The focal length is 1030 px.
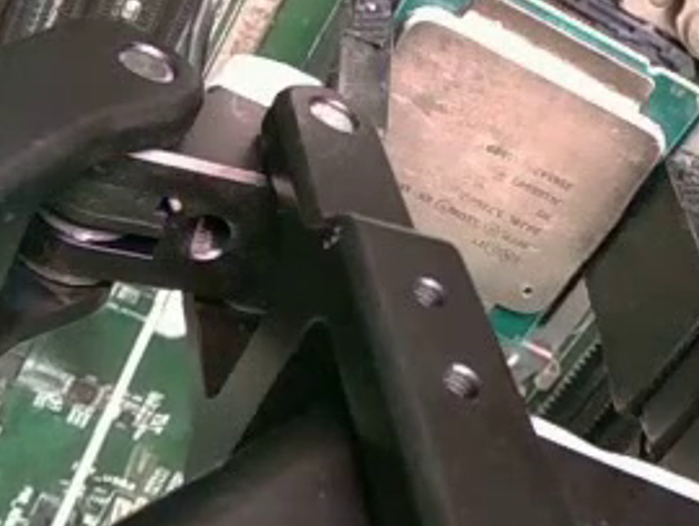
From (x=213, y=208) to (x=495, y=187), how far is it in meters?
0.052

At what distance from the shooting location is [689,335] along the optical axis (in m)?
0.126

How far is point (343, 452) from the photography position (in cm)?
7.8

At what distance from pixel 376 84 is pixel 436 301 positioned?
0.047 meters

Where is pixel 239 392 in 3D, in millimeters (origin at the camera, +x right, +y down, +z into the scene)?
(-11, 13, 104)

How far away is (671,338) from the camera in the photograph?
129 millimetres

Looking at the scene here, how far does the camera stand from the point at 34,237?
4.09 inches

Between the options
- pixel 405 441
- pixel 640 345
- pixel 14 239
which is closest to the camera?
pixel 405 441

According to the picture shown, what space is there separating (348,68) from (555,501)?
0.233 feet

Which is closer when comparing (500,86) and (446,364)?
(446,364)

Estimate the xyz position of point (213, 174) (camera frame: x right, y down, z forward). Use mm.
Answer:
(-14, -9, 108)

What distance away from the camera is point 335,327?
0.088 m

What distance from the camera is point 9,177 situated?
0.281 ft

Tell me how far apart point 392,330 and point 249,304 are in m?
0.036

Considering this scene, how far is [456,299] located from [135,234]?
38 mm

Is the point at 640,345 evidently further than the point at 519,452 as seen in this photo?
Yes

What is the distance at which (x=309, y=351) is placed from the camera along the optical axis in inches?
3.69

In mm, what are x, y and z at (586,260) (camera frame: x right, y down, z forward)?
(36, 0, 156)

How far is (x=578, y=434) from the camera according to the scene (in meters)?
0.193

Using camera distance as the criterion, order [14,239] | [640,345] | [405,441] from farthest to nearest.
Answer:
[640,345], [14,239], [405,441]

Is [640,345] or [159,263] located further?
[640,345]

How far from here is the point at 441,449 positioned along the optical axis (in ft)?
0.236

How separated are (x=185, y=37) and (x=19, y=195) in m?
0.070
